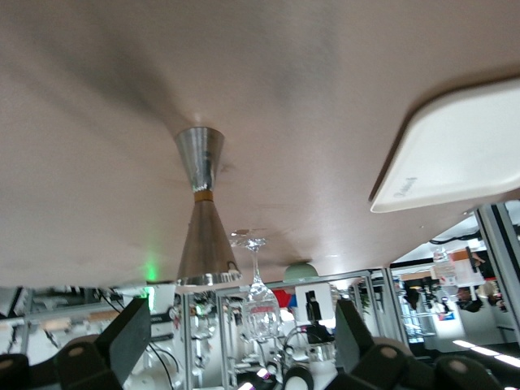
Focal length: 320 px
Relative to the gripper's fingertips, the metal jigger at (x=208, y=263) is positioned 2.5 centimeters left, 1.6 centimeters up and 4.4 centimeters forward.
